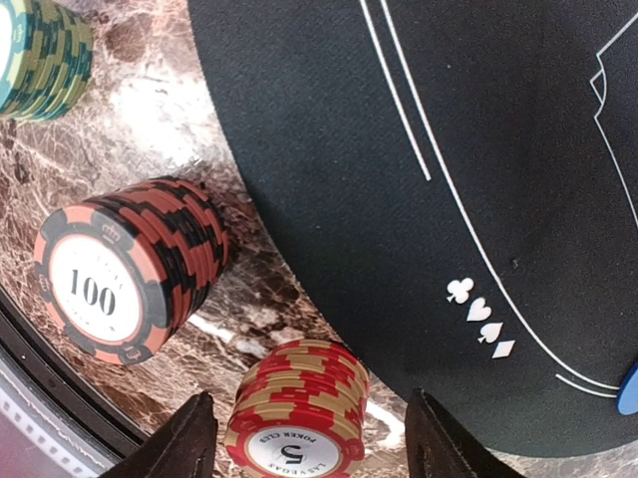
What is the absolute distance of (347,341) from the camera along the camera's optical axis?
0.104 m

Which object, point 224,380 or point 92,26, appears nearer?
point 92,26

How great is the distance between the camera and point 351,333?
0.337 ft

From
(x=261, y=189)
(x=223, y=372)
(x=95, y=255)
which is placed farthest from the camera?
(x=223, y=372)

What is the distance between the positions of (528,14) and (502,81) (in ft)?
0.077

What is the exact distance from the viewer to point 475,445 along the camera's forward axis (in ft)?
0.202

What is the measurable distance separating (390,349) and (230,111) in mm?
86

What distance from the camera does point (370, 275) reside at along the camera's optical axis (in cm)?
9.6

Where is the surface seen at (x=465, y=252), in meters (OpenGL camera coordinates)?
(0.045, -0.004, -0.092)

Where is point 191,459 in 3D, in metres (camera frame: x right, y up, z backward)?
(-0.032, -0.059, -0.075)

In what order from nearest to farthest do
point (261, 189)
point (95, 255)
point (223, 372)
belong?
point (95, 255) → point (261, 189) → point (223, 372)

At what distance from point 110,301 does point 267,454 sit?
0.195ft

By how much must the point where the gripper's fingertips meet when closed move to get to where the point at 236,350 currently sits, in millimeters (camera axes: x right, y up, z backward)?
(-26, 14, -18)

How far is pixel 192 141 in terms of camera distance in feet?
0.294

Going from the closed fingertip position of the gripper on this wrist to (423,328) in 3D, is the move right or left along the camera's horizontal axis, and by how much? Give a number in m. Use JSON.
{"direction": "right", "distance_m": 0.035}

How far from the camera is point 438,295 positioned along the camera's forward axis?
9.7 cm

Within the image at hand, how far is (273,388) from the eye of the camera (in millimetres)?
84

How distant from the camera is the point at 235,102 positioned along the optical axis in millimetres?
83

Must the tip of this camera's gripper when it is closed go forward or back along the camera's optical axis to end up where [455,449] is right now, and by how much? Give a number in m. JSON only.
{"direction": "back", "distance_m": 0.032}

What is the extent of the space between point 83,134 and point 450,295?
4.98 inches

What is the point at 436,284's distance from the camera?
9.6cm

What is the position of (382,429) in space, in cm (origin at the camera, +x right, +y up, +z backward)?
(2.9, -7.6, -12.1)

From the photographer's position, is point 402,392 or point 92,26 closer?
point 92,26

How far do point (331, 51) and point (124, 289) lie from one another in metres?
0.074

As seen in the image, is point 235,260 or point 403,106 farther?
point 235,260

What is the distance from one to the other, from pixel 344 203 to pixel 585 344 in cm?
11.2

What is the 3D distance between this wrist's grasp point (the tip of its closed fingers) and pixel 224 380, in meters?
0.040
